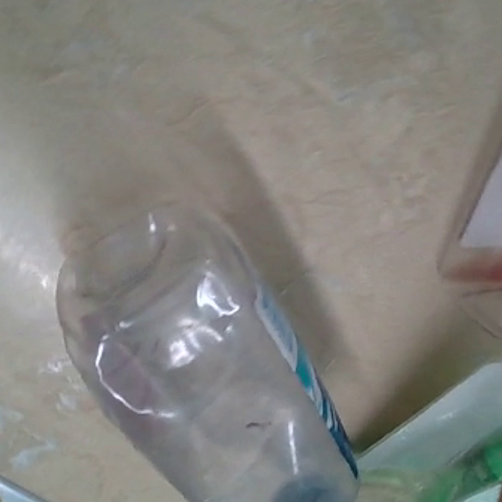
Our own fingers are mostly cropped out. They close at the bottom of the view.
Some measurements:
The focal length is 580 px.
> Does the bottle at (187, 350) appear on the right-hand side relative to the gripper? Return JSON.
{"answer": false}
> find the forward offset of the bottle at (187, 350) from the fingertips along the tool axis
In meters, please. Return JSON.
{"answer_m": 0.060}
